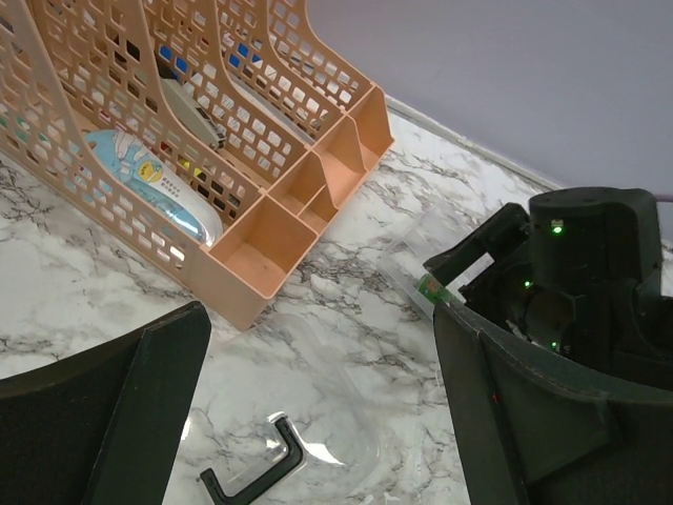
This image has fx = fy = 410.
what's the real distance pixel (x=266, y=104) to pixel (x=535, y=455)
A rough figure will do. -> approx. 50 cm
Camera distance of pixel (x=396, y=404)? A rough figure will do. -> approx. 43 cm
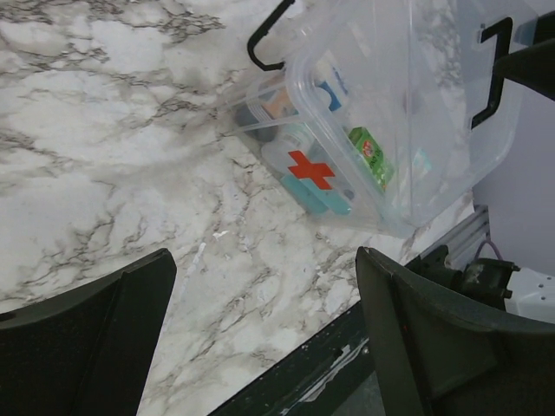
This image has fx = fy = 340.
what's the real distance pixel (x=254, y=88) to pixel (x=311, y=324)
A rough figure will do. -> approx. 30 cm
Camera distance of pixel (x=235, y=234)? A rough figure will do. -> approx. 36 cm
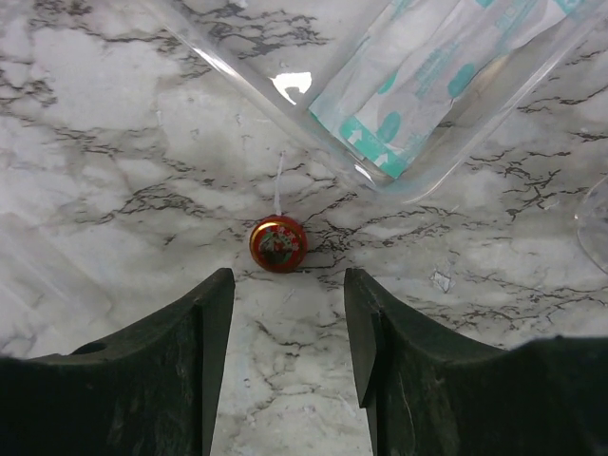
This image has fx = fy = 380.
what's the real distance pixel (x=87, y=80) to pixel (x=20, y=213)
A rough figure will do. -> approx. 8 cm
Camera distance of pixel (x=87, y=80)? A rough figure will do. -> approx. 16 cm
